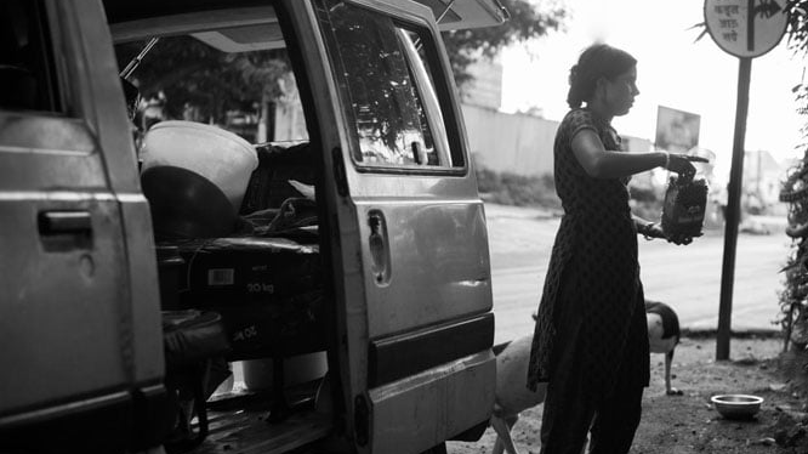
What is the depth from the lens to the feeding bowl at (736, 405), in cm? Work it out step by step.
Edge pixels: (709, 401), (763, 403)
Actual span parallel to the image plane ≈ 31.8 cm
Apparent span = √((763 − 709)² + (403 − 401)²) = 54 px
Focal length ≈ 1020 px
Depth = focal length × actual span / apparent span = 1020 × 31.8 / 54 = 600.7 cm
